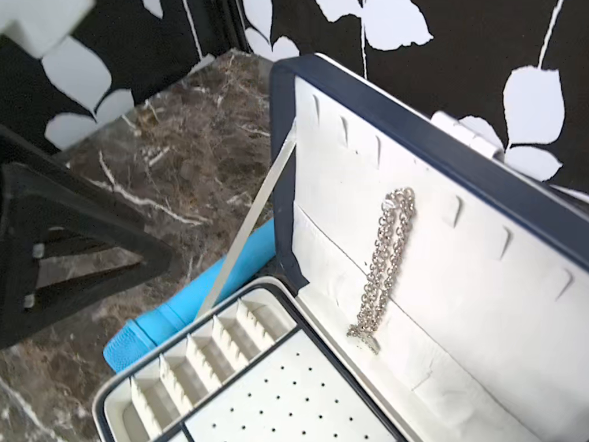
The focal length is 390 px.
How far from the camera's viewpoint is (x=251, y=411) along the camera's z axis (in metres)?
0.257

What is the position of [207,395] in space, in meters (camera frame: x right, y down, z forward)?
(-0.059, 0.115, 0.272)

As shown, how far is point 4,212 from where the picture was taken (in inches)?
5.97

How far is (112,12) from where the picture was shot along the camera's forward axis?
63.1 cm

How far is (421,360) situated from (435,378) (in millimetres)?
13

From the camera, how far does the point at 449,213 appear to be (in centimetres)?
16.6

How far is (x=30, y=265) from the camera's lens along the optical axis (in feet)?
0.522

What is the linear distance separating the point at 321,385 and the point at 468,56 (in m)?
0.379

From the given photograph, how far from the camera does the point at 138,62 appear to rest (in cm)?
68.0

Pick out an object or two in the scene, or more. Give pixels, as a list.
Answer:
- jewelry chain [385,269]

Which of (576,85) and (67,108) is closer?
(576,85)

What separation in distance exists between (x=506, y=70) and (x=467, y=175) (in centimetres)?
33.0

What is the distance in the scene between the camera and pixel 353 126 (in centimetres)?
20.1

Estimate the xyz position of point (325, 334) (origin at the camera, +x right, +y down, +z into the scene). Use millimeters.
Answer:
(25, 81, 288)

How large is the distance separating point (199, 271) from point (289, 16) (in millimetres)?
413

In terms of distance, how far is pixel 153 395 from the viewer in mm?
283

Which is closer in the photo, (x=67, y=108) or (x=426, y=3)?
(x=426, y=3)

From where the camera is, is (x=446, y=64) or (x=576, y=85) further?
(x=446, y=64)
